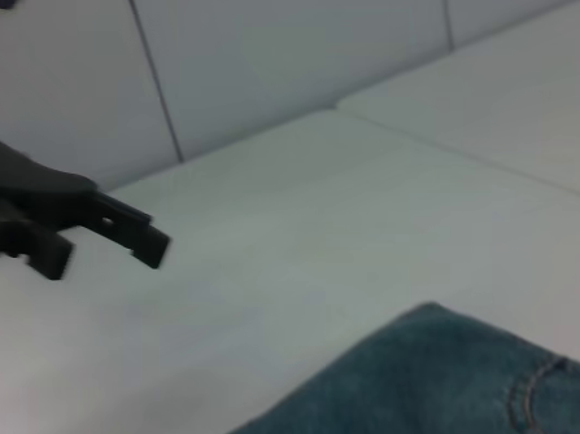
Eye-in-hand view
Work out how far the surface at (235, 341) is from the camera's viewpoint. (Unit: centimetres) Return JSON.
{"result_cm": 54.5}
Find the distance between the surface at (557, 419) and the camera. (Unit: centimetres) Return JSON.
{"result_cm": 40.1}
How much distance separates the camera from the surface at (210, 324)? (Unit: centimetres) Return JSON.
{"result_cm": 57.1}
How far from the camera would you say the surface at (384, 360) is? (Unit: centimetres) Return JSON.
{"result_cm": 47.1}
